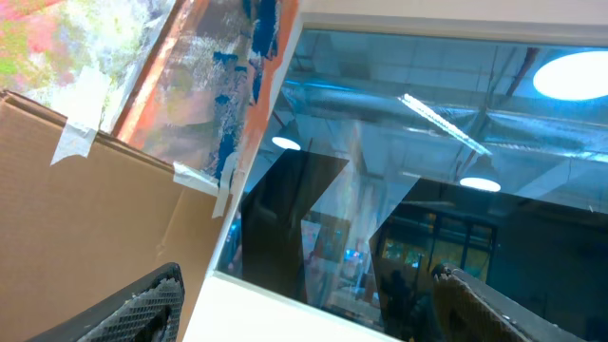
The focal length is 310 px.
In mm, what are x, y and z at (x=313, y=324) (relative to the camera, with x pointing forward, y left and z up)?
(794, -18, -395)

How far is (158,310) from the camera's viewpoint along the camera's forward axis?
0.276 feet

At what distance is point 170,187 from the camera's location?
68.2cm

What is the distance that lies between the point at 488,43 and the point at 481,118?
0.26 m

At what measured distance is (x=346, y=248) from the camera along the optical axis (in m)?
0.84

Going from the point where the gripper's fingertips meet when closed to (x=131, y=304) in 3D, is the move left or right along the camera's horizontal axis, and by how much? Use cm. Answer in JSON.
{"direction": "left", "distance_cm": 4.0}

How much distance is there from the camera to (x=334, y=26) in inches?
42.40

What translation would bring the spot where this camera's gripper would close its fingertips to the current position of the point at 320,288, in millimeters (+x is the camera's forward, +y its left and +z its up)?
(738, -40, -282)

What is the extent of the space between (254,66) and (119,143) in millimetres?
472

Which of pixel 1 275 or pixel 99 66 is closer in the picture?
pixel 1 275

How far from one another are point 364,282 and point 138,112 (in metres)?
0.66

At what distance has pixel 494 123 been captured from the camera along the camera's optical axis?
0.84 metres

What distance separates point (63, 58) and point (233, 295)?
0.68 meters

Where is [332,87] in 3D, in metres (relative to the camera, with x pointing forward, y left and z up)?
(1.002, -0.087, 0.271)

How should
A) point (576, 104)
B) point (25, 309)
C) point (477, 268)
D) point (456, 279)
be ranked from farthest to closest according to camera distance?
point (576, 104) → point (477, 268) → point (25, 309) → point (456, 279)

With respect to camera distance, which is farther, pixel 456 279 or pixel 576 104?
pixel 576 104

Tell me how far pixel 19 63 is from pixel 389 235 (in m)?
0.80

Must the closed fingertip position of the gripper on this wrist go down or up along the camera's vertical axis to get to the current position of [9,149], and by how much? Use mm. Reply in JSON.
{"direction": "up", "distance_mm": 63}

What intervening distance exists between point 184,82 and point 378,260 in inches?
25.26

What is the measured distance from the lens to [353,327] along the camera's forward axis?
30.27 inches

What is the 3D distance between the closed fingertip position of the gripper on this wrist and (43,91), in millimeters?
520

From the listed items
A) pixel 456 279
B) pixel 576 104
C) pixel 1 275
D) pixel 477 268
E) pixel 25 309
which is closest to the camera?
pixel 456 279

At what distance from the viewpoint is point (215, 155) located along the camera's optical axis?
81.2 centimetres

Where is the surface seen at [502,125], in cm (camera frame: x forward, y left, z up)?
(83.6, -53.5, 12.5)

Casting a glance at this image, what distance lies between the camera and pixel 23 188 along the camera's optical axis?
0.43 metres

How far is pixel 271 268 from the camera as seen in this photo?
888 mm

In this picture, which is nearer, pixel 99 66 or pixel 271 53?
pixel 99 66
